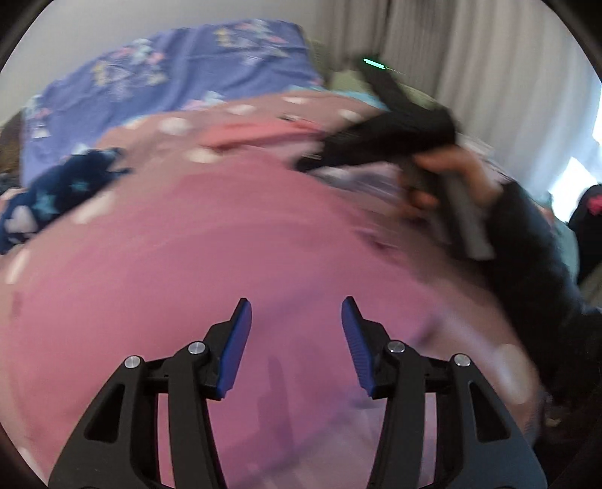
From the look of it, the surface at (x=359, y=202) is 23.4 centimetres from the camera.
Comparing the surface at (x=189, y=161) and the surface at (x=300, y=242), the smaller distance from the camera belongs to the surface at (x=300, y=242).
Measured in 3D, the distance from the surface at (x=243, y=170) to the surface at (x=403, y=70) is 115.2 centimetres.
In camera coordinates, the surface at (x=469, y=226) has a depth of 15.5 centimetres.
Comparing the surface at (x=282, y=394) and the surface at (x=403, y=70), the smaller distance from the camera belongs to the surface at (x=282, y=394).
Measured in 3D, the distance from the surface at (x=282, y=394) to the surface at (x=189, y=161) is 30.6 centimetres.
The distance from the camera to the surface at (x=243, y=170) is 25.6 centimetres.
